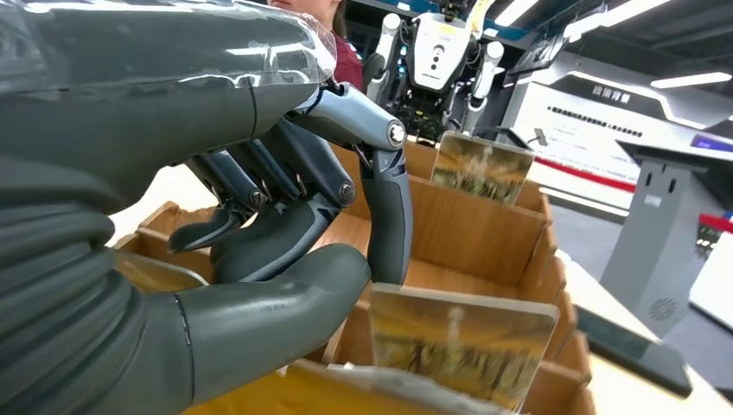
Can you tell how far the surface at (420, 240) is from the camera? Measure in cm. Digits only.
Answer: 23.7
